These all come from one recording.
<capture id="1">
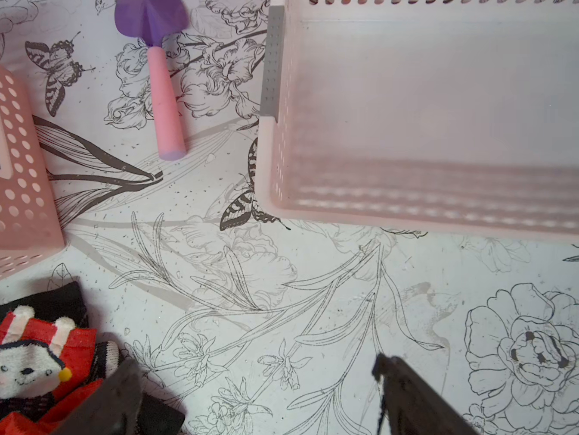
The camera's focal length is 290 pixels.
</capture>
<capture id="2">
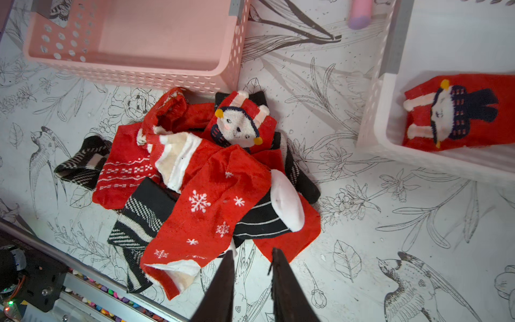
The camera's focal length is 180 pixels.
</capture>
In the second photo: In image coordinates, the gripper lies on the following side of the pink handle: left.
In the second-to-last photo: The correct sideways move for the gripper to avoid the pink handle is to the right.
